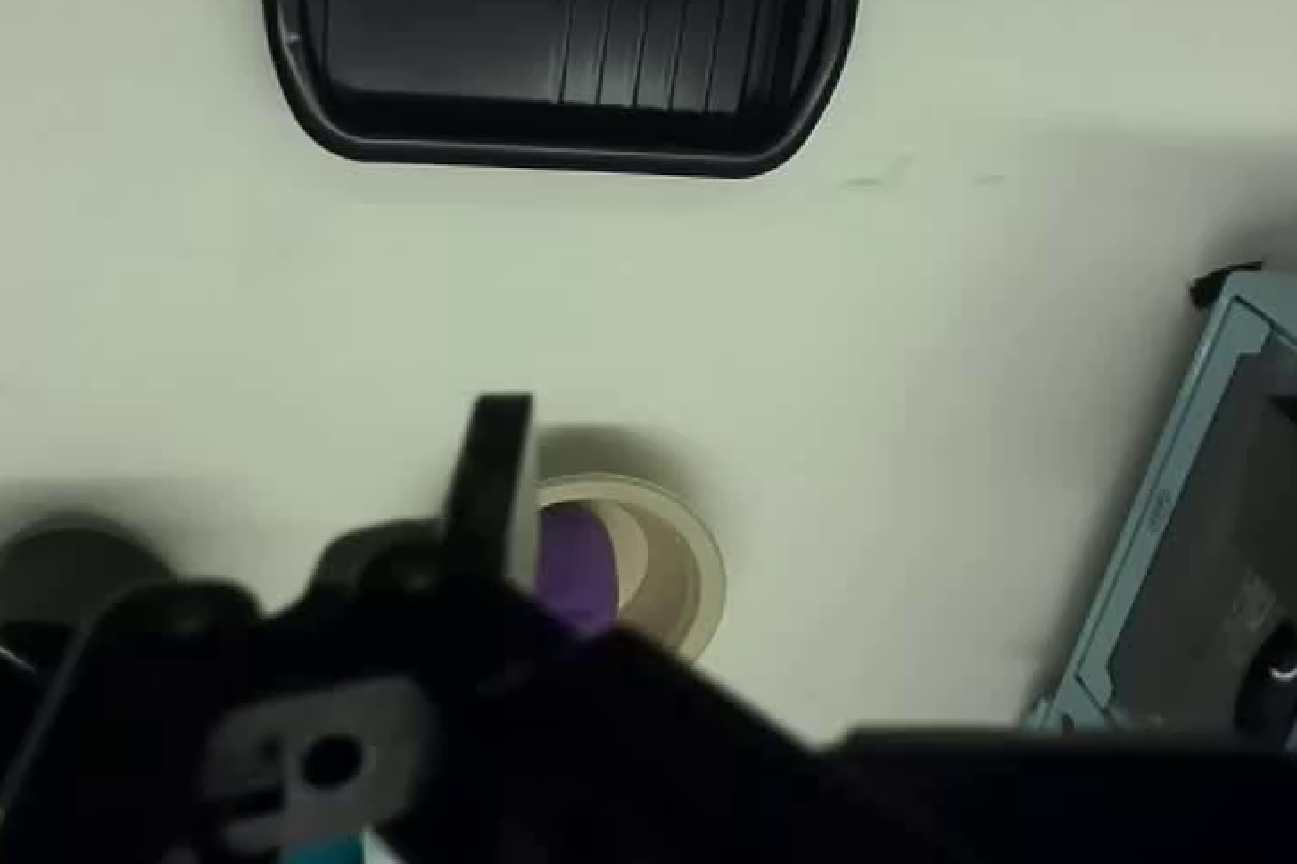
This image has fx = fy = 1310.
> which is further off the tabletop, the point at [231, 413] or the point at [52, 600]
The point at [52, 600]
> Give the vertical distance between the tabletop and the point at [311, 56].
0.019 m
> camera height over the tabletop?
0.579 m
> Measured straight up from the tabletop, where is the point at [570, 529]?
0.029 m
